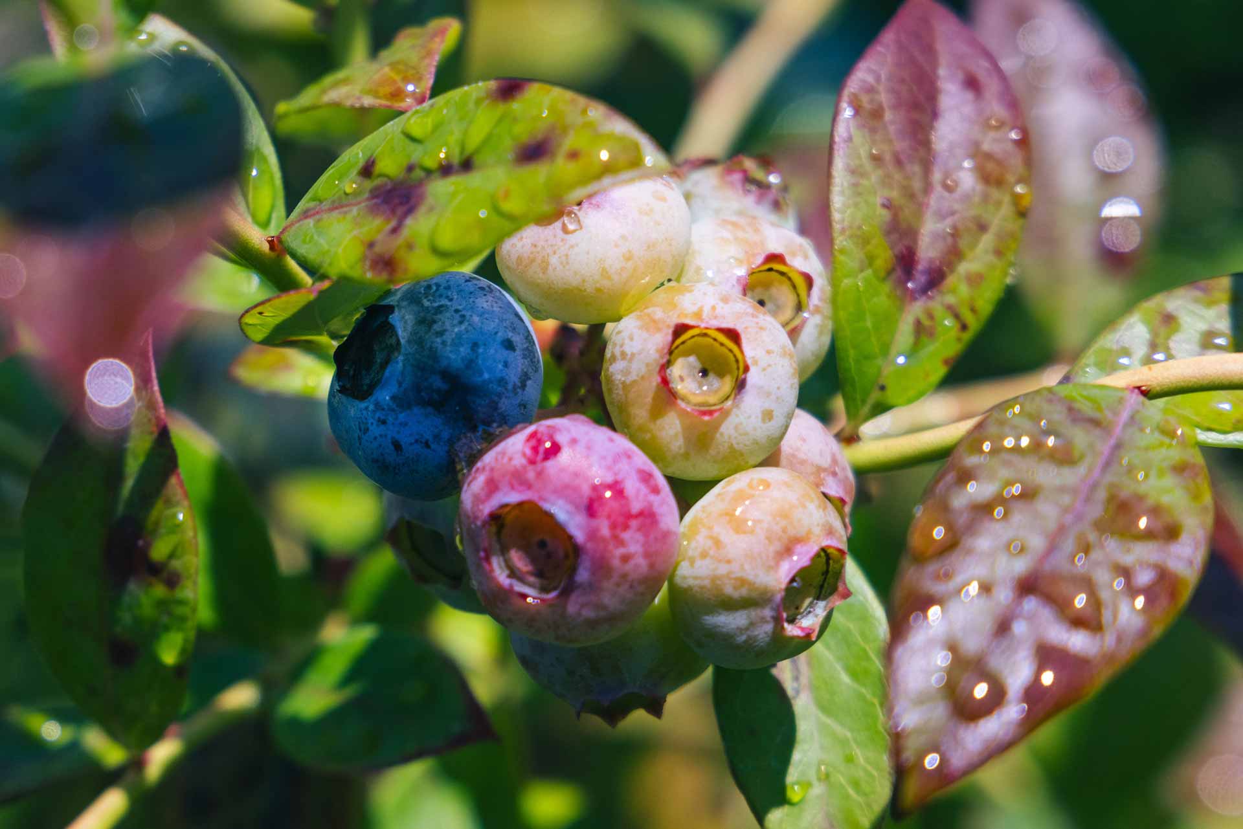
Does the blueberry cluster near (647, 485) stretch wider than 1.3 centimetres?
Yep.
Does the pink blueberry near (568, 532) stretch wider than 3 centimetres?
Nope.
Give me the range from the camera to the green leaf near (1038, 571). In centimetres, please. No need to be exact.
~9 centimetres.
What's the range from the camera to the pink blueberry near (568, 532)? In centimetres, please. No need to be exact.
~9 centimetres.
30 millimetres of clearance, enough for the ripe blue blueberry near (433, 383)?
Yep.
